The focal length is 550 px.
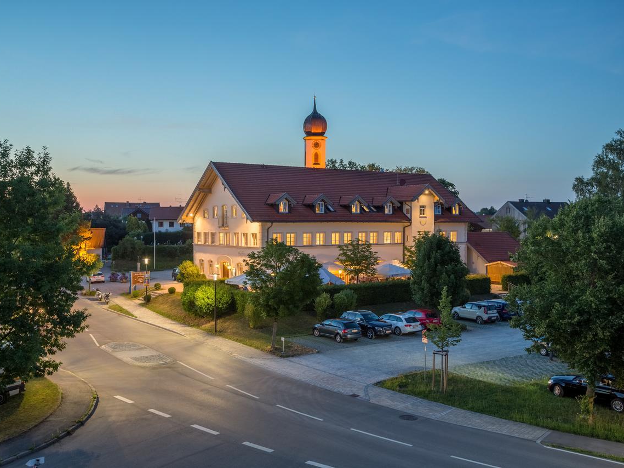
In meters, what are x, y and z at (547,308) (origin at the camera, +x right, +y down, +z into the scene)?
(7.69, 2.43, 18.19)

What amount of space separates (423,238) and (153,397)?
80.9 ft

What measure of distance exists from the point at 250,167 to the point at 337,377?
31492 mm

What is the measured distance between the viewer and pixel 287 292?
94.5 ft

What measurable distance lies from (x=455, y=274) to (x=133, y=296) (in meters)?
28.5

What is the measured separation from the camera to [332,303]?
38.1 m

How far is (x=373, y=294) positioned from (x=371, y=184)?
61.4ft

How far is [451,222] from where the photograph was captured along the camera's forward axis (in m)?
57.4

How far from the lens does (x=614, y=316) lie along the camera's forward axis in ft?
56.3

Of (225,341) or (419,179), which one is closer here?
(225,341)

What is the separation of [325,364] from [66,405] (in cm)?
1194

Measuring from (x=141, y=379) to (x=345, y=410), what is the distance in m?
9.21

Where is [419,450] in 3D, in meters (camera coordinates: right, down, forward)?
(3.00, 6.04, 15.47)

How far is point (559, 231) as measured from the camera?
62.7 ft

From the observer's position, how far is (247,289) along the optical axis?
132 ft

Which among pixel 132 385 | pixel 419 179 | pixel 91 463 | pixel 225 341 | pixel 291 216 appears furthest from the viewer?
pixel 419 179

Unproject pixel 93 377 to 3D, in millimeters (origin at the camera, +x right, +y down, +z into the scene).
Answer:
(-9404, 6179, 23551)

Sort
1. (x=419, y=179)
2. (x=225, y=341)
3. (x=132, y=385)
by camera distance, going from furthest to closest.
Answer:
(x=419, y=179) → (x=225, y=341) → (x=132, y=385)

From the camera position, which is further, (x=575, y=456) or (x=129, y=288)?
(x=129, y=288)

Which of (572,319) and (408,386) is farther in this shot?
(408,386)

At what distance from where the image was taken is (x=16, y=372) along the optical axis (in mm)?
15394

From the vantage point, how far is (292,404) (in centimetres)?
1986

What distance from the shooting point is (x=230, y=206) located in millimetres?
49591
